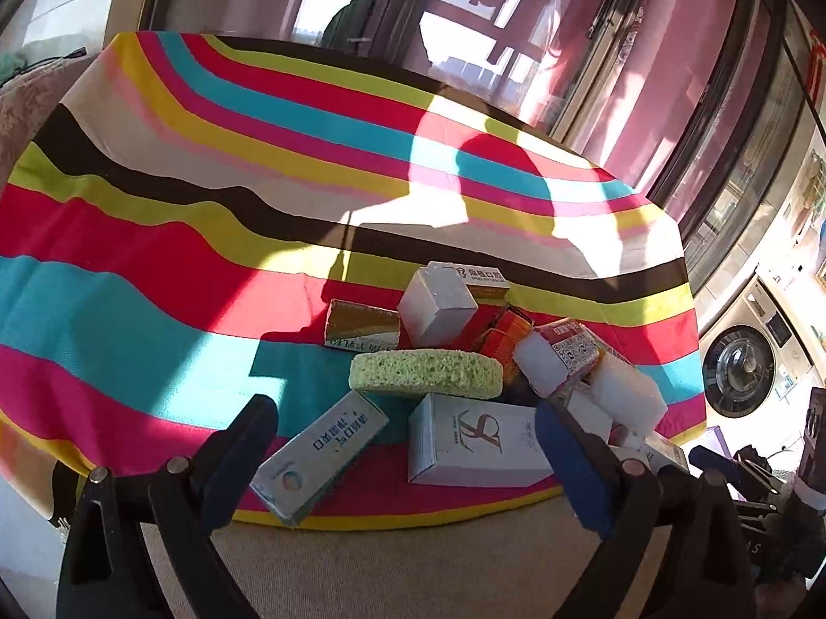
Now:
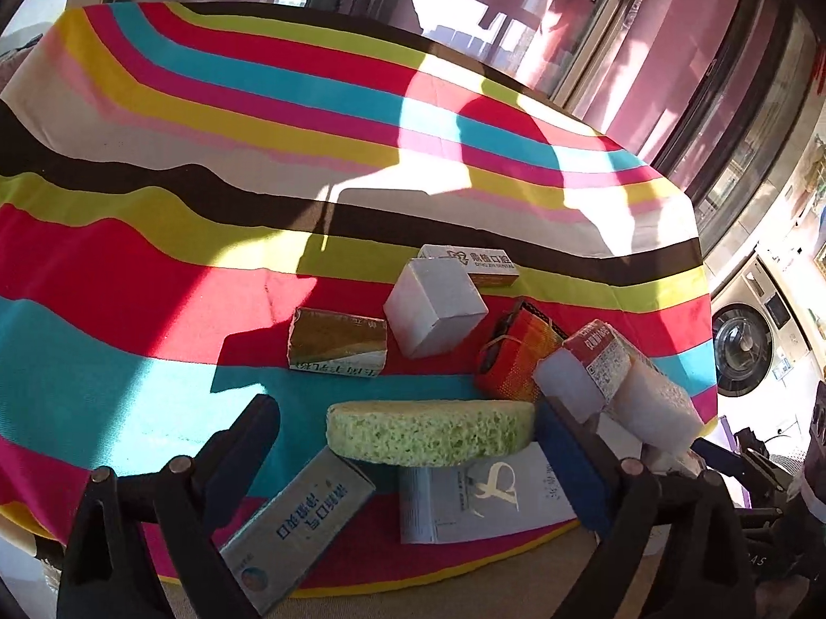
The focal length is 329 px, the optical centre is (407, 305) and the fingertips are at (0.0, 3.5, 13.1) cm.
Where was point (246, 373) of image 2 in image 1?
[289, 348]
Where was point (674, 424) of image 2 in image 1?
[639, 405]
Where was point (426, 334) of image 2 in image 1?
[430, 323]
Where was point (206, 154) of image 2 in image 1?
[249, 179]
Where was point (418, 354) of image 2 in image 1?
[424, 341]
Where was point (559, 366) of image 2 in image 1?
[531, 346]
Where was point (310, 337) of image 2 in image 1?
[341, 320]
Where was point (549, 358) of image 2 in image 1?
[524, 340]
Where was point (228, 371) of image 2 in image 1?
[274, 346]
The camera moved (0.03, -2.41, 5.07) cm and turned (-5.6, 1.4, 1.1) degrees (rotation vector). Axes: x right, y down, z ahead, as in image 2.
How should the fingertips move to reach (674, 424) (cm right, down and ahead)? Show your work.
In image 1: (639, 405)
Lens distortion: too large to triangulate
Estimated depth ≈ 14.0 cm
Right of the camera ≈ 16.3 cm
Down from the camera ≈ 7.3 cm
From the fingertips = (right, down, depth) - fingertips = (16.3, 7.3, 14.0) - (0.0, 3.5, 13.1) = (16.3, 3.8, 0.9) cm
Between the fingers? no
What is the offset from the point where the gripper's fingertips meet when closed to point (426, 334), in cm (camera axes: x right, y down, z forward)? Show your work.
In image 1: (430, 323)
Lens distortion: small
Without the rotation = (430, 323) rotated by (5.6, -1.4, -1.1) degrees = (422, 290)
Shift in y = 290 - 334 = -44 px
Pixels from centre = 290 - 305 = -15 px
Depth = (focal length * move down - pixels from centre * move ahead) / shift = (329 * (-2.41) - (-15) * 5.07) / (-44) = (-792.89 - (-76.05)) / (-44) = -716.84 / (-44) = 16.3 cm
Right of the camera = (x - centre x) * depth / focal length = (426 - 407) * 16.3 / 329 = 0.9 cm
Down from the camera = (y - centre y) * depth / focal length = (334 - 305) * 16.3 / 329 = 1.4 cm
From the fingertips = (right, down, depth) - fingertips = (0.9, 1.4, 16.3) - (0.0, 3.5, 13.1) = (0.9, -2.1, 3.2) cm
Between the fingers? no
